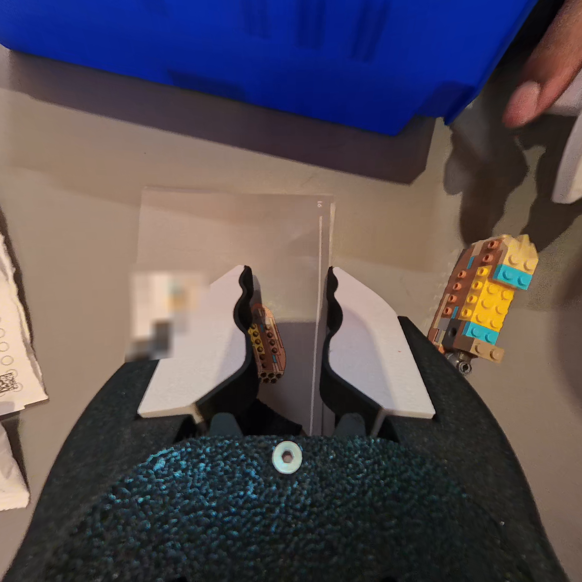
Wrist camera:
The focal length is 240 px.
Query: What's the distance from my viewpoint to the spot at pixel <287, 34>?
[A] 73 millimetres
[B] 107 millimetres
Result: B
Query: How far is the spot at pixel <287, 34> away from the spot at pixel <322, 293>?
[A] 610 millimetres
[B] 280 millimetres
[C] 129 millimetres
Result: C
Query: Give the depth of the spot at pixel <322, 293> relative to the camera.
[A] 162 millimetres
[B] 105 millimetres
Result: A
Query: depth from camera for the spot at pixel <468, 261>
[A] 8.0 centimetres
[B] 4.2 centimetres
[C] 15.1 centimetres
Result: C
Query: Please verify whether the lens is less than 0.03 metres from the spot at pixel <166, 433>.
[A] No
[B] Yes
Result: A
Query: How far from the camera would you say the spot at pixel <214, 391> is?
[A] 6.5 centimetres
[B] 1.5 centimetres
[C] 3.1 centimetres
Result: A
